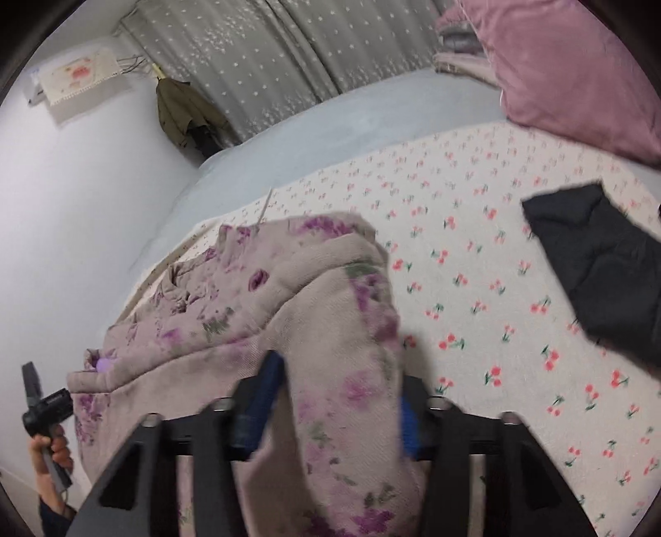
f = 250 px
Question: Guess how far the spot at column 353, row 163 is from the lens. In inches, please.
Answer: 16.9 inches

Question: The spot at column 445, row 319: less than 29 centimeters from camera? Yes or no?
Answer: Yes

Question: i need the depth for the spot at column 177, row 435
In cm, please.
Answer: 6.3 centimeters

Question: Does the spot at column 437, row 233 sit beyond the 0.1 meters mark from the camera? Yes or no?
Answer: Yes

